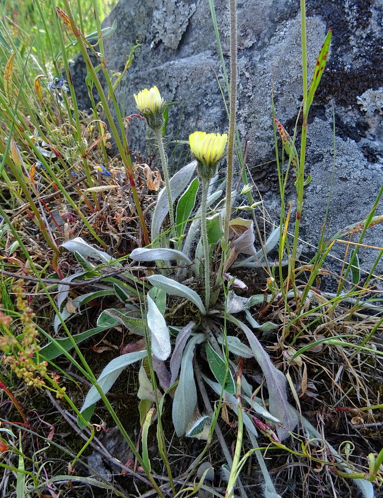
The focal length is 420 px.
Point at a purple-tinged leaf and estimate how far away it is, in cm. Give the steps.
Position in the image: (271, 382)
Endpoints: (230, 315), (292, 430)
Size in pixels = √((292 - 230)² + (430 - 315)²) = 131 px
Physical size ≈ 6.8 cm
Depth = focal length · physical size / size in pixels = 420 · 6.8 / 131 = 21.8 cm
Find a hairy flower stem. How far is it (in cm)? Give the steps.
Position in the image: (206, 242)
Endpoints: (202, 177), (207, 309)
Size in pixels = √((207 - 202)² + (309 - 177)²) = 132 px
Physical size ≈ 6.9 cm
Depth = focal length · physical size / size in pixels = 420 · 6.9 / 132 = 22.0 cm
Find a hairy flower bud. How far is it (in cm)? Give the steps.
Position in the image: (151, 107)
Endpoints: (145, 88), (159, 129)
Size in pixels = √((159 - 145)² + (129 - 88)²) = 43 px
Physical size ≈ 2.3 cm
Depth = focal length · physical size / size in pixels = 420 · 2.3 / 43 = 22.5 cm
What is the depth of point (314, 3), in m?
0.274
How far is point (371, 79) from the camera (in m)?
0.263
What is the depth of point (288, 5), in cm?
28.1
